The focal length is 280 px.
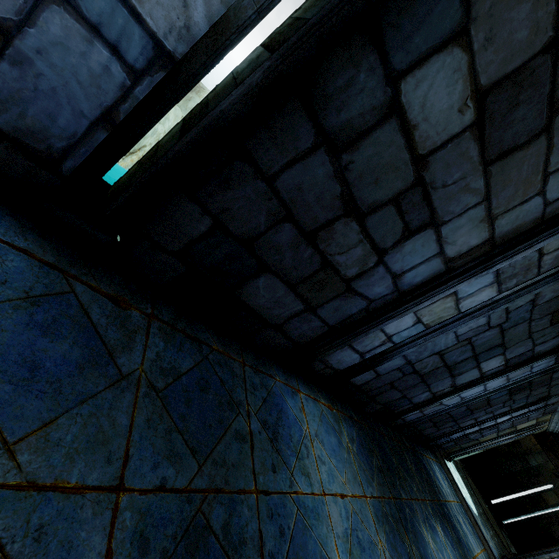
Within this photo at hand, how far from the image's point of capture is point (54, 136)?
150 centimetres

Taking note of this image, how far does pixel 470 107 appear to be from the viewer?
1.81 m

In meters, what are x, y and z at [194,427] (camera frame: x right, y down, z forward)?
(-0.57, 1.00, 1.88)

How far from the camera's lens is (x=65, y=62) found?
1.31 m

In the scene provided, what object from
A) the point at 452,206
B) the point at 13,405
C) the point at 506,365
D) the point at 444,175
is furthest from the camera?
the point at 506,365

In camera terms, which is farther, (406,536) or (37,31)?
(406,536)

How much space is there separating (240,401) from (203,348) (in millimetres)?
560

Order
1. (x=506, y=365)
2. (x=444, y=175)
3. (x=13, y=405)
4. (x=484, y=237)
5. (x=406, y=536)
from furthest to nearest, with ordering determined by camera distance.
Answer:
(x=506, y=365)
(x=406, y=536)
(x=484, y=237)
(x=444, y=175)
(x=13, y=405)

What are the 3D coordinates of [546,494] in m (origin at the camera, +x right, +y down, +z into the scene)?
(14.95, 12.06, 15.66)

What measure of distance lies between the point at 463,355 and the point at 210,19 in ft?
17.0

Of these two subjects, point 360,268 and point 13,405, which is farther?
point 360,268

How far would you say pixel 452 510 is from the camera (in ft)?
23.4

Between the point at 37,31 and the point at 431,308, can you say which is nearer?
the point at 37,31

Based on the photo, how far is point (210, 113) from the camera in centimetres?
159

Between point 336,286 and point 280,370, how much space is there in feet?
4.28

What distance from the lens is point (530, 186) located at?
2350 mm

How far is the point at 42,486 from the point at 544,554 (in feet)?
50.5

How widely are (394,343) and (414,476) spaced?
4073 millimetres

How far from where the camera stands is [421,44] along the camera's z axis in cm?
152

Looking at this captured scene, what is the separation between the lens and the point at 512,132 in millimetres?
1975

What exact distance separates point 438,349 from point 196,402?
367 centimetres

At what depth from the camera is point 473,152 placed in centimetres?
203

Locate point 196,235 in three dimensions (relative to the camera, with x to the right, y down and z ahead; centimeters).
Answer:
(-62, -33, 208)
